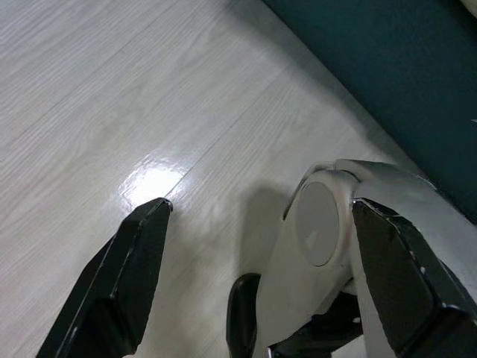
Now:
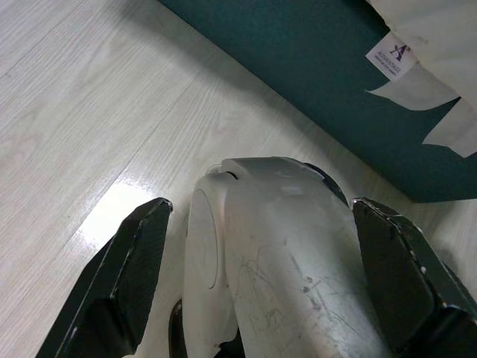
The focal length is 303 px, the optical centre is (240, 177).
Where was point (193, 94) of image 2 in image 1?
[278, 88]
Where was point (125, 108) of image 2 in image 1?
[216, 94]
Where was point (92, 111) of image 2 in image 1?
[187, 93]
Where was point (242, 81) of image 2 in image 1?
[324, 82]
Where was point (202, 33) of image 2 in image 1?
[294, 31]
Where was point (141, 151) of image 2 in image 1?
[226, 136]
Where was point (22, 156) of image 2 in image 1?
[125, 125]
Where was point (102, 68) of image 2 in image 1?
[201, 54]
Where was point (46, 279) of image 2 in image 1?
hidden
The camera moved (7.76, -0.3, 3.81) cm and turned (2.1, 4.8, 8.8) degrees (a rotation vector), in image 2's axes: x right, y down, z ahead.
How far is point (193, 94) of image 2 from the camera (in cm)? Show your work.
Same point in image 1: (278, 88)
Lens distortion: small
Without the rotation = (278, 88) rotated by (-2.1, -4.8, -8.8) degrees = (239, 98)
Parallax in x = 239 - 193 = 46 px
Pixels from centre = 239 - 240 = -1 px
Depth = (focal length · move right - pixels from centre · move ahead) / parallax = (303 · 7.76 - (-1) · 3.81) / 46 = (2351.28 - (-3.81)) / 46 = 2355.09 / 46 = 51.2 cm
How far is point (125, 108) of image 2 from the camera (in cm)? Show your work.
Same point in image 1: (216, 94)
Lens distortion: small
Without the rotation = (216, 94) rotated by (-2.1, -4.8, -8.8) degrees = (179, 111)
Parallax in x = 179 - 125 = 54 px
Pixels from centre = 179 - 240 = -61 px
Depth = (focal length · move right - pixels from centre · move ahead) / parallax = (303 · 7.76 - (-61) · 3.81) / 54 = (2351.28 - (-232.41)) / 54 = 2583.69 / 54 = 47.8 cm
